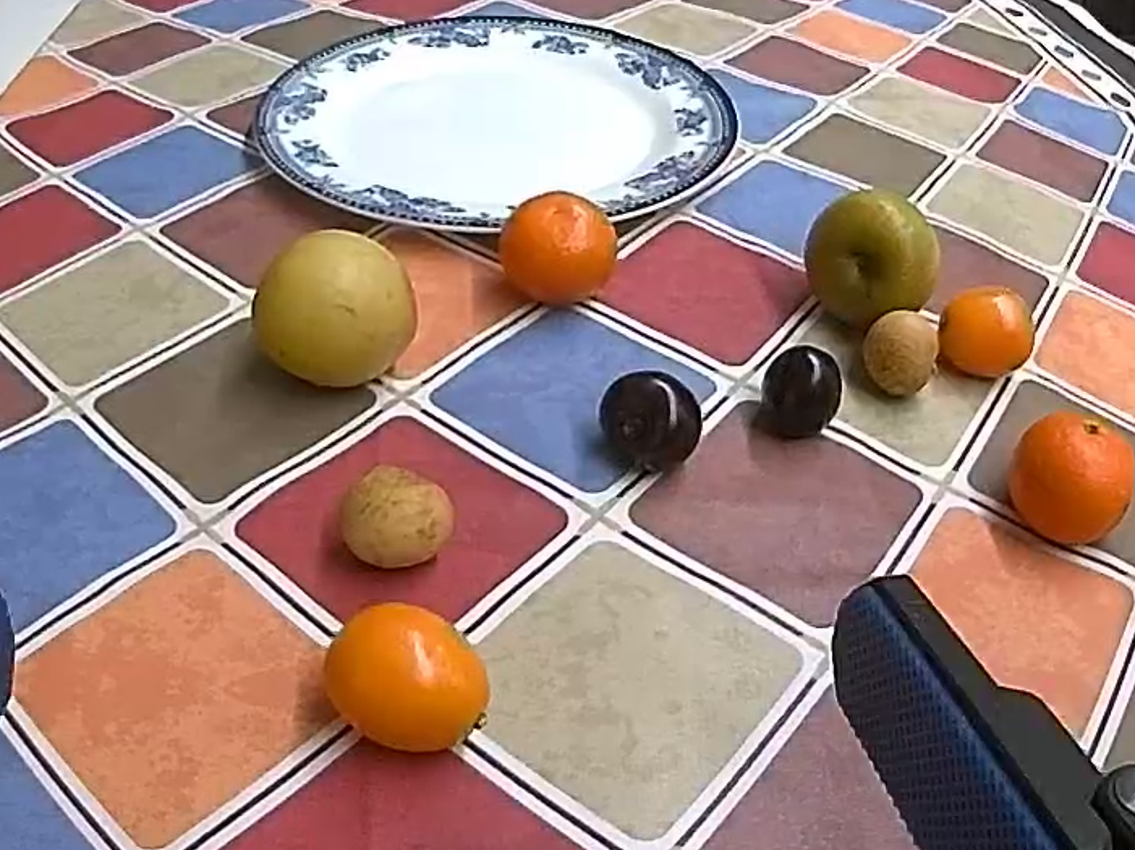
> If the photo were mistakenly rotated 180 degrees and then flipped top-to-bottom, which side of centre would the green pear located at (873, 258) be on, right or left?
left
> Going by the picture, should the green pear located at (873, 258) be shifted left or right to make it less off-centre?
left
